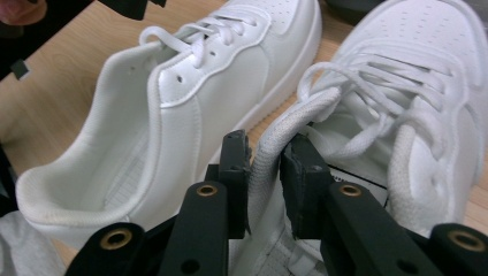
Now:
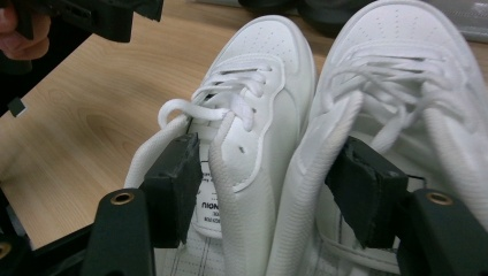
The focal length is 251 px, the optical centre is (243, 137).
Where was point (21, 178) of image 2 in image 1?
[23, 143]
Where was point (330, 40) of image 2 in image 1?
[349, 28]
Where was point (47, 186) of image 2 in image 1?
[48, 154]
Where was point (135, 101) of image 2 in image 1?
hidden
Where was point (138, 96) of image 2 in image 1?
hidden
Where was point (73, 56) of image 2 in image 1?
[78, 21]
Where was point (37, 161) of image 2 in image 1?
[39, 127]
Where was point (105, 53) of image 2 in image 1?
[112, 20]
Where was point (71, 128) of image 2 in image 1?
[74, 96]
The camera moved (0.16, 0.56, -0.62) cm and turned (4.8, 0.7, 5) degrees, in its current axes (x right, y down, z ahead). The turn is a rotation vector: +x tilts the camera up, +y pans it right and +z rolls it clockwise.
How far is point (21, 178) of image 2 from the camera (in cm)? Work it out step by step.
Match in image 1: (23, 143)
Lens distortion: small
Corrected for the turn = (23, 143) rotated by (-4.8, -0.7, -5) degrees = (18, 184)
Parallax in y = 184 - 178 = 6 px, too small to triangulate
Estimated depth ≈ 29.7 cm
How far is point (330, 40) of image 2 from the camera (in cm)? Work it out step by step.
Match in image 1: (349, 28)
Lens distortion: small
Corrected for the turn = (349, 28) rotated by (-4.8, -0.7, -5) degrees = (333, 44)
Parallax in y = 44 - 40 = 4 px, too small to triangulate
Estimated depth ≈ 26.0 cm
